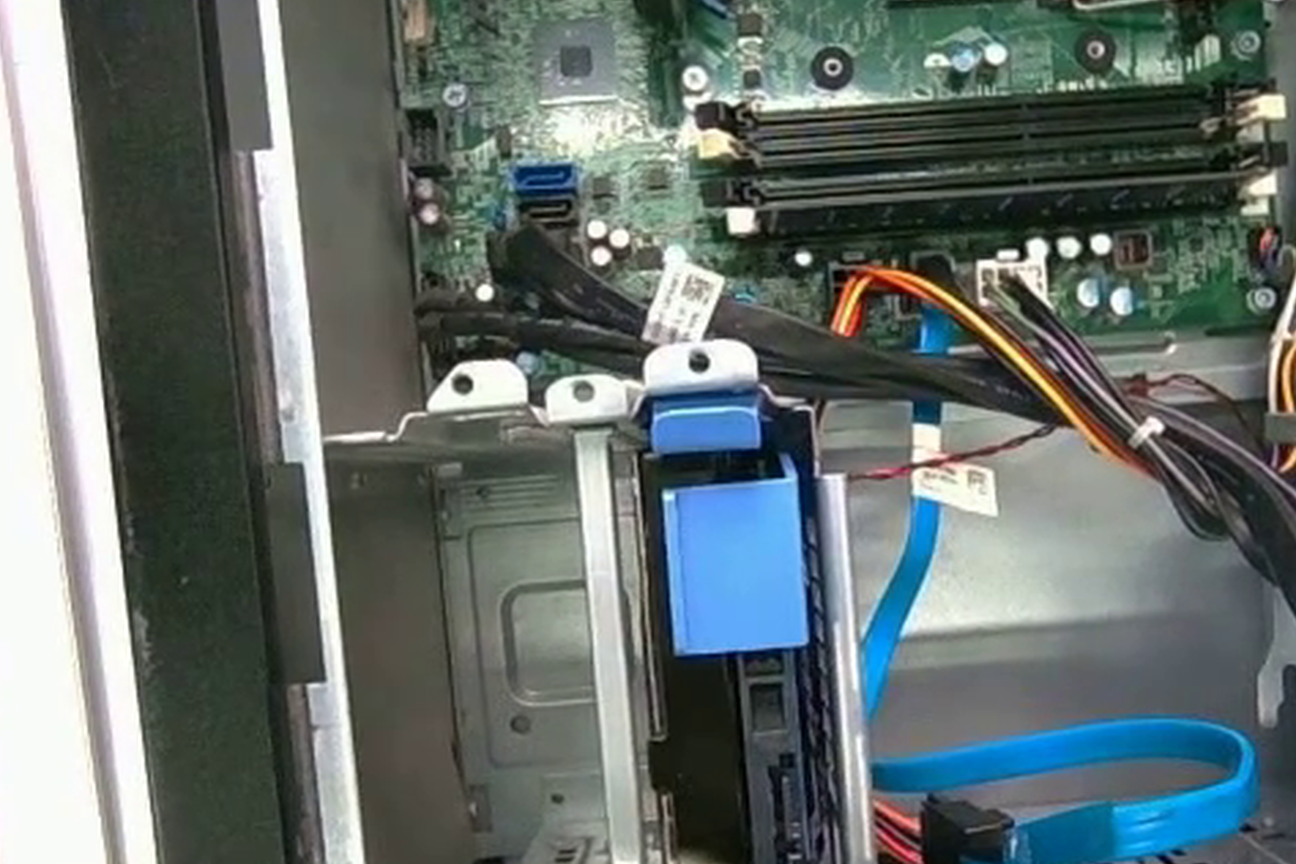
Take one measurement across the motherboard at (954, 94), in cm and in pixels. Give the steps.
Physical size ≈ 23.7 cm
Opposite edges: (400, 94), (1261, 94)
Size in the image = 1261 − 400 = 861 px
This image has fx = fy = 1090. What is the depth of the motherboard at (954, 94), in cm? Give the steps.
Distance = focal length × physical size ÷ size in the image = 1090 × 23.7 ÷ 861 = 30.0 cm
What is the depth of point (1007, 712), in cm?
33.1
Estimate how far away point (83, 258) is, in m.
0.147
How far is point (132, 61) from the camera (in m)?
0.146
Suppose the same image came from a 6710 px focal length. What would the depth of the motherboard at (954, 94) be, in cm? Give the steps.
Distance = focal length × physical size ÷ size in the image = 6710 × 23.7 ÷ 861 = 184.7 cm
